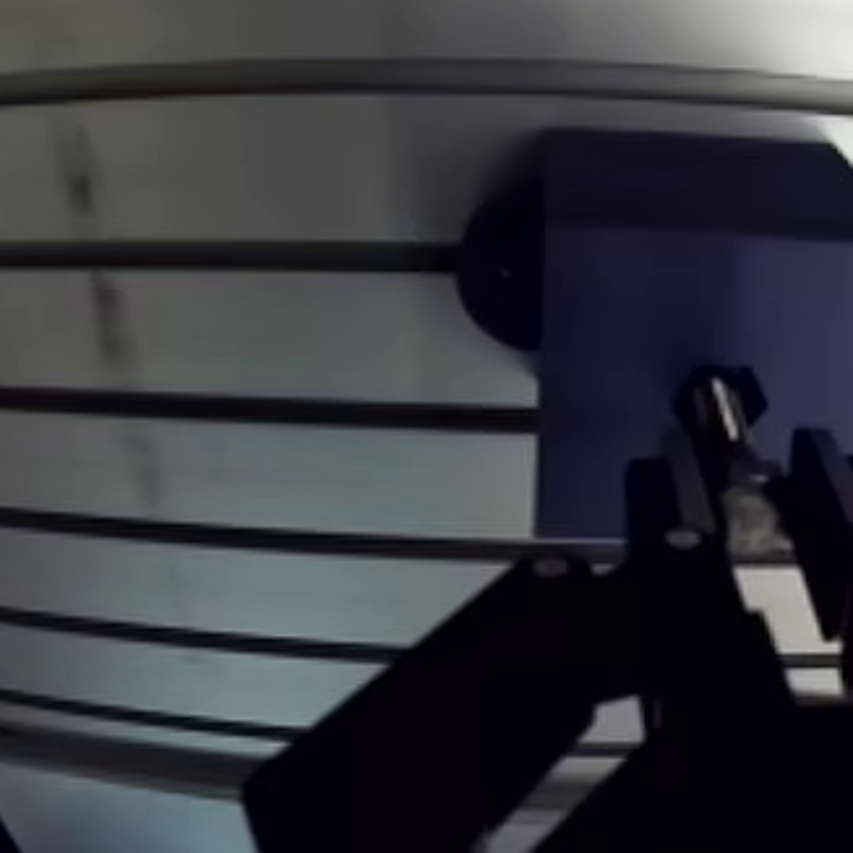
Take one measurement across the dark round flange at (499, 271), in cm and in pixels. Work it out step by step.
Real size ≈ 3.8 cm
Endpoints: (499, 191), (499, 340)
Apparent size = 340 - 191 = 149 px
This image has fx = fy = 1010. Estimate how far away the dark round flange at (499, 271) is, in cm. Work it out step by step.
Distance = focal length · real size / apparent size = 1010 · 3.8 / 149 = 25.8 cm
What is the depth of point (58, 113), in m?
0.241
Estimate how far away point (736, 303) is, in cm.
19.4
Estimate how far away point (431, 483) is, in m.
0.303
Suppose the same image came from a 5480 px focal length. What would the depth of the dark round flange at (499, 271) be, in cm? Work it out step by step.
Distance = focal length · real size / apparent size = 5480 · 3.8 / 149 = 139.8 cm
